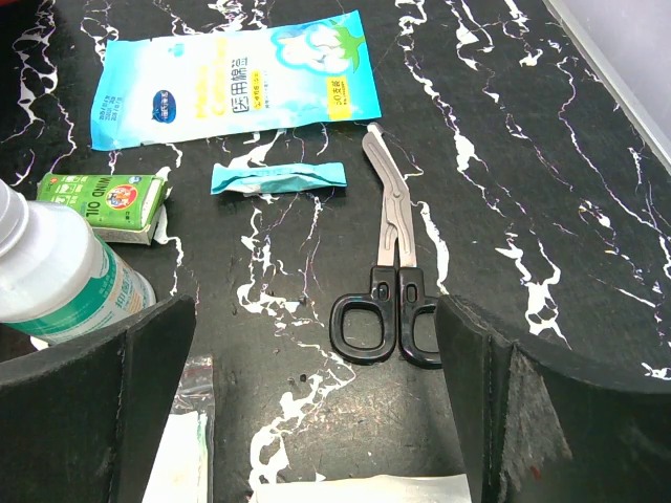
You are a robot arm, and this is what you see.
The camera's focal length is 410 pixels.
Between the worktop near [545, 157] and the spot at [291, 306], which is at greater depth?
The worktop near [545, 157].

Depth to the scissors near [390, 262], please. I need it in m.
About 0.207 metres.

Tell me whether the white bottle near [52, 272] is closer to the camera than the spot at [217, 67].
Yes.

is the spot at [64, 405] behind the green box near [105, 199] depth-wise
No.

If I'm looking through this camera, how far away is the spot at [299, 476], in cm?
About 16.5 centimetres.

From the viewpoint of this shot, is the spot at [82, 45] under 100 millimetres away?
No.

